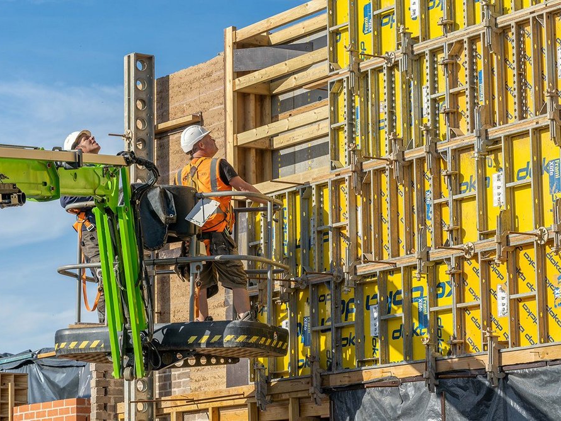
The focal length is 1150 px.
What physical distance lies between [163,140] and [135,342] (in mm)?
6786

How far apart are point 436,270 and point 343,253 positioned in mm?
1651

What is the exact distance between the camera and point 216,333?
13.5 m

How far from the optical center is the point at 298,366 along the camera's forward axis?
53.9 ft

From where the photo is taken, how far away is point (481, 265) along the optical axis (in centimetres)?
1410

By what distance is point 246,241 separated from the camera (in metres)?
17.2

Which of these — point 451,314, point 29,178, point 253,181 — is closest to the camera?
point 29,178

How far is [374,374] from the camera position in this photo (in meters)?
15.2

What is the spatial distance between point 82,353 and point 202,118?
5.60 meters

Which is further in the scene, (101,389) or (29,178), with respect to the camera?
(101,389)

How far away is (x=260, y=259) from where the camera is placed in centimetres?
1375

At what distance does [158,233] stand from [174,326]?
1.12m

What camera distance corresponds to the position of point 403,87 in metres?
15.4

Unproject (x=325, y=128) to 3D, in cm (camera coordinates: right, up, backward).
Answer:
(64, 118, -1649)

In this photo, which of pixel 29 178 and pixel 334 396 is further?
pixel 334 396

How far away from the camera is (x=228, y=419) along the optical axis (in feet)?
55.6

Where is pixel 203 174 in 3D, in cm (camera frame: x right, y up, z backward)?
(-101, 47, -1503)

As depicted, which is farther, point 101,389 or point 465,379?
point 101,389

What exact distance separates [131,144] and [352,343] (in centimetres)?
521

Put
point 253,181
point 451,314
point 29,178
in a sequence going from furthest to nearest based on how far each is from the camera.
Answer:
point 253,181 → point 451,314 → point 29,178

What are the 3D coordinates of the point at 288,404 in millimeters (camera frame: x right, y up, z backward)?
(116, -2752, -16268)

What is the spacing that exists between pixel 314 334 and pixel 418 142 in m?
3.16

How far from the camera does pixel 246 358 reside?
55.8 feet
